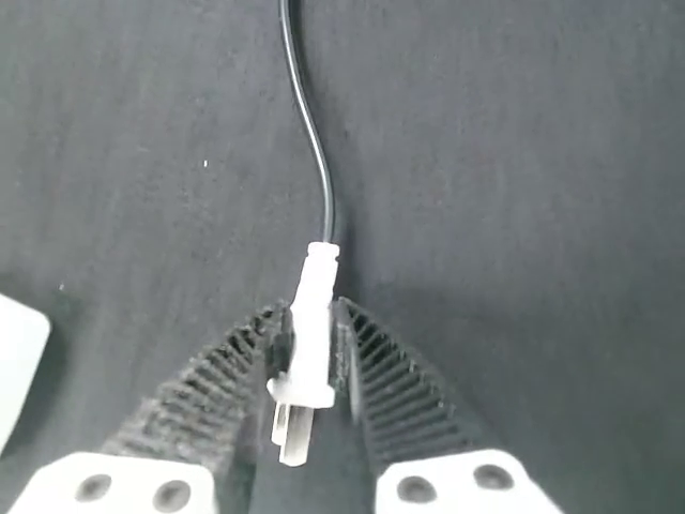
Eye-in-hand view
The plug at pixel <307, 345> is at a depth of 4.8 inches.
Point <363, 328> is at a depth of 4.5 inches.
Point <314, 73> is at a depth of 5.4 inches.
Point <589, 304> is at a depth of 5.1 inches.
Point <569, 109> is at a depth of 5.1 inches.
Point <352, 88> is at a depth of 5.3 inches.
